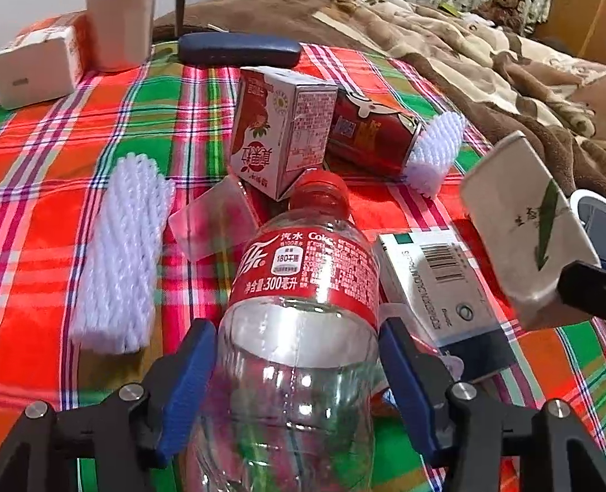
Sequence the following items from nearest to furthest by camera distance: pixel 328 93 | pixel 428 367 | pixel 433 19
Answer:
pixel 428 367 → pixel 328 93 → pixel 433 19

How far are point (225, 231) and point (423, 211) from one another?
146mm

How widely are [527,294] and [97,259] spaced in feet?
0.629

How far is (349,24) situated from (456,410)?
31.65 inches

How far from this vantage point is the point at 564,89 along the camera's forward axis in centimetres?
74.9

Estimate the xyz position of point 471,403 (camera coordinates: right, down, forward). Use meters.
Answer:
(0.041, 0.039, 0.070)

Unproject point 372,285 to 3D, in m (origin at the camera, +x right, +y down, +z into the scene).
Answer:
(0.026, 0.015, 0.128)

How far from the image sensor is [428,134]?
265 millimetres

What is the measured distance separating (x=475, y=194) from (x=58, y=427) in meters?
0.187

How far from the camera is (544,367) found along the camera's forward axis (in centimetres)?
17.2

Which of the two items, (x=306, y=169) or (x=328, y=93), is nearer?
(x=328, y=93)

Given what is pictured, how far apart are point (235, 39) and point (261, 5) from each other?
0.302 metres

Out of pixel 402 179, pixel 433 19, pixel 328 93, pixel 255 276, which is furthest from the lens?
pixel 433 19

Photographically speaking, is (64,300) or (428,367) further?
(64,300)

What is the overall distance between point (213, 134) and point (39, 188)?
5.53 inches

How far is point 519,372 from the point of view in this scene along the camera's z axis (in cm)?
16.8

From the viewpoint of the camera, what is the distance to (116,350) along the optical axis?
4.76 inches

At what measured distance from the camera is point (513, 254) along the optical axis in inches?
5.46

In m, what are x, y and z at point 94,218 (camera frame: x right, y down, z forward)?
(-0.125, -0.016, 0.179)

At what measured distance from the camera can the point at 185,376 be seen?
0.085 meters

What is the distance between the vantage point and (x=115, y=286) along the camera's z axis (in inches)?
4.88

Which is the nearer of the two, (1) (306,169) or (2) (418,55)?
(1) (306,169)

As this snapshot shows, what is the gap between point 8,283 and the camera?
0.139 m
